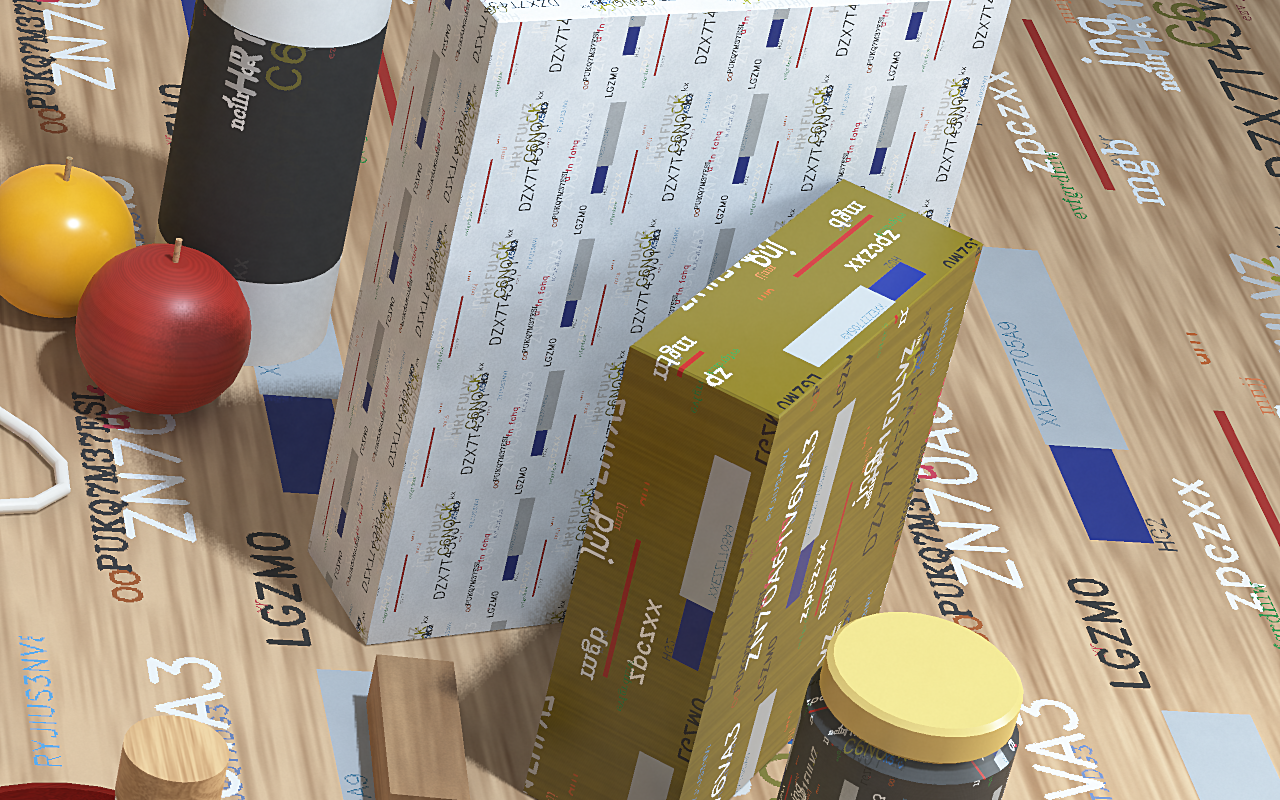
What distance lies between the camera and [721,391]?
5.287ft

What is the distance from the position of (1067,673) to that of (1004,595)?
5.2 cm

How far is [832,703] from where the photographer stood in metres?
1.597

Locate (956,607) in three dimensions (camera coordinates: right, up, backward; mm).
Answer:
(125, -82, -1884)

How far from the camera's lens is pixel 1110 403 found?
6.681 ft

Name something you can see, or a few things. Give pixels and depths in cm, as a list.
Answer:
- box [750, 500]: 162.4 cm

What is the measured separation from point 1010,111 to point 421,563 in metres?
0.567

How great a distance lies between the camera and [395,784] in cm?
168.1

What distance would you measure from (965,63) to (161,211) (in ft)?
1.190

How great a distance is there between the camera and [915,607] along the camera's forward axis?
1.878 m

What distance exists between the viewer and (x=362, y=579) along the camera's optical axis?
178.1 cm

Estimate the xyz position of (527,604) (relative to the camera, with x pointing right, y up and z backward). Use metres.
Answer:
(-0.043, -0.078, -1.807)

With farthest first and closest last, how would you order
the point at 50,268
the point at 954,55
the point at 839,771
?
the point at 50,268, the point at 954,55, the point at 839,771

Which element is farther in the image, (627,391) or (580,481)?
(580,481)

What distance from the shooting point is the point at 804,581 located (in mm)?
1713

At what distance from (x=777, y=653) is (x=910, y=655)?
0.118 meters

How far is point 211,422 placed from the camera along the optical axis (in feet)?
6.190

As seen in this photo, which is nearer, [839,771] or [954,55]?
[839,771]
